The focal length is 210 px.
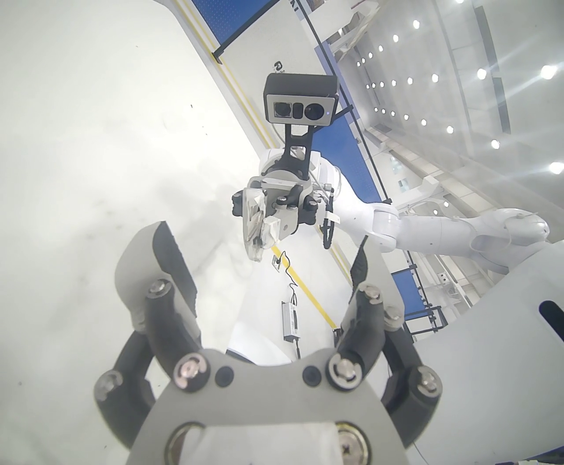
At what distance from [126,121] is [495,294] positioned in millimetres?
636

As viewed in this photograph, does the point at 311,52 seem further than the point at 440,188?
No

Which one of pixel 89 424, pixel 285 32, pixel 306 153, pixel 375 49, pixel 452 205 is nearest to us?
pixel 89 424

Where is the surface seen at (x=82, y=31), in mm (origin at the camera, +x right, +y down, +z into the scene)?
(-267, -279, 254)

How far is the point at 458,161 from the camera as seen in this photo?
4.997 metres

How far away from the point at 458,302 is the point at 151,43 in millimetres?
6345

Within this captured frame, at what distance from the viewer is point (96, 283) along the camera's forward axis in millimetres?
185

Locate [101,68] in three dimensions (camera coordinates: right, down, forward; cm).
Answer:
(-23.8, -22.5, 26.7)

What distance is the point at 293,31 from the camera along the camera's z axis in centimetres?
216.3

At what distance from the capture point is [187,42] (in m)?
0.531

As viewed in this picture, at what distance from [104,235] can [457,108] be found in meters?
6.564

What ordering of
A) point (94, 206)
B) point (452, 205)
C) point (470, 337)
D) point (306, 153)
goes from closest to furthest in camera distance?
1. point (94, 206)
2. point (306, 153)
3. point (470, 337)
4. point (452, 205)

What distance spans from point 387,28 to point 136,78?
7.263 m

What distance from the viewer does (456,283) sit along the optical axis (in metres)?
4.703

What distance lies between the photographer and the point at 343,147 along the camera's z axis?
2.762 meters

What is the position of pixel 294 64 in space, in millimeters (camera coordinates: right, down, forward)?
(234, -1914, 2337)

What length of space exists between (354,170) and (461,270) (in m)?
4.340

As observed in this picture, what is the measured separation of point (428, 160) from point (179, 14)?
21.314ft

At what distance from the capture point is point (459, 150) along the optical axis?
4.857 m

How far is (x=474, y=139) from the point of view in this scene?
14.336 feet

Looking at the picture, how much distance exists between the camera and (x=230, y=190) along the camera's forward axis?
1.502 feet

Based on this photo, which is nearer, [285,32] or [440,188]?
[285,32]

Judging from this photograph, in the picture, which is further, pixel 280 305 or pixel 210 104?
pixel 280 305
